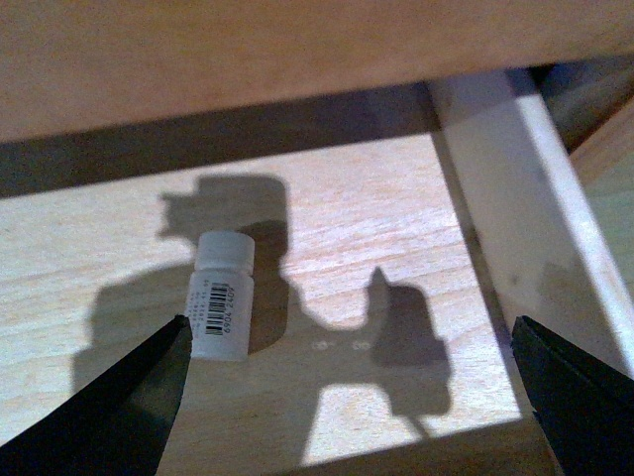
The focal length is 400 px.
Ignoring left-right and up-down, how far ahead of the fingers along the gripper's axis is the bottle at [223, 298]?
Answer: Roughly 2.4 inches.
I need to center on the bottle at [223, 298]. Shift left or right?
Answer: Left.
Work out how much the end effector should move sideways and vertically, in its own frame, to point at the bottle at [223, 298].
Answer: Left by 1.9 inches, then down by 1.5 inches.
